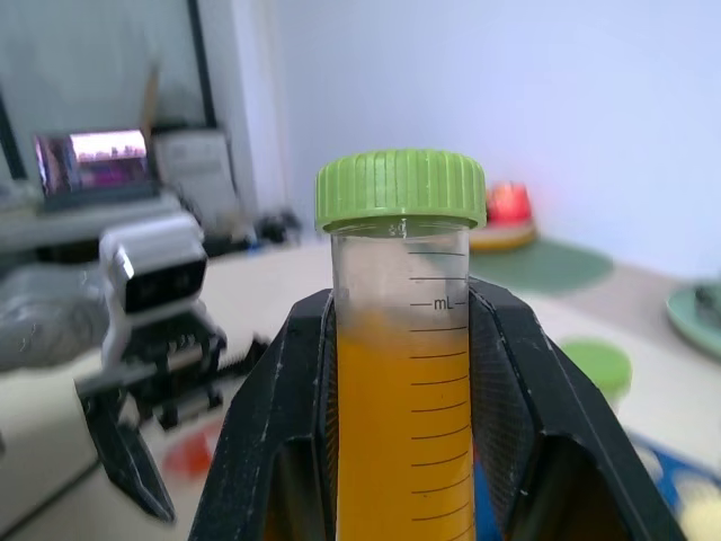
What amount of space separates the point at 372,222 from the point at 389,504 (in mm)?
54

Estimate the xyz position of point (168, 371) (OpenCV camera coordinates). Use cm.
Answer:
(-11.1, 6.0, 26.4)

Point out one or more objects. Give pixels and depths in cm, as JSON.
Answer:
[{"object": "green cap", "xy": [401, 189], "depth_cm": 7.8}]

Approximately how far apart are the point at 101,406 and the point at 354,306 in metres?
0.212

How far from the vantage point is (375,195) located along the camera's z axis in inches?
3.11

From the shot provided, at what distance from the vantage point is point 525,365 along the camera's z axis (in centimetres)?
6.6

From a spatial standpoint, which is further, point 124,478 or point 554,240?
point 554,240

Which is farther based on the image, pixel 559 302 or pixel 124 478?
pixel 559 302

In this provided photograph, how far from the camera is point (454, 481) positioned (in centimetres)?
8.7

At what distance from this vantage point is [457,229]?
0.086m

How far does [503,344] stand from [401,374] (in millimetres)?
20

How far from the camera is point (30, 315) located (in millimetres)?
258

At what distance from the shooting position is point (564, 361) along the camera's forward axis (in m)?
0.067

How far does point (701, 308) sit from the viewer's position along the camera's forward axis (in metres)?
0.452

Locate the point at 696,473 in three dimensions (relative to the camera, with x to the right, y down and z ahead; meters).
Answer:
(0.190, 0.113, 0.244)

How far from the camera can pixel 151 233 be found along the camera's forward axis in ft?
0.749

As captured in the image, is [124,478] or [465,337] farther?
[124,478]
